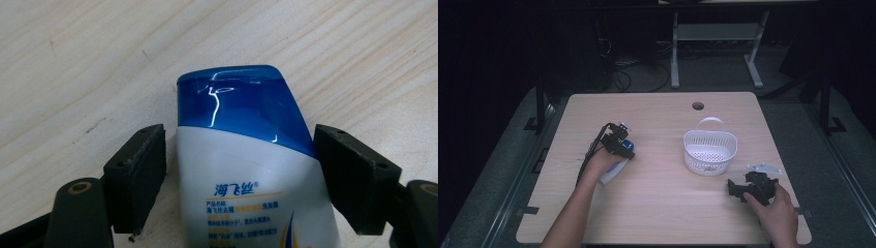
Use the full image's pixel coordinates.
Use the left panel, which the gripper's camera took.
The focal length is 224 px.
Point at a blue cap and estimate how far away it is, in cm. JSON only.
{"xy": [243, 105], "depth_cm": 8.1}
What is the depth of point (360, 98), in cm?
11.0
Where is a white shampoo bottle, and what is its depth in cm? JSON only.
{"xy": [248, 181], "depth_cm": 7.6}
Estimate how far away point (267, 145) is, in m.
0.079
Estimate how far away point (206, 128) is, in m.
0.080
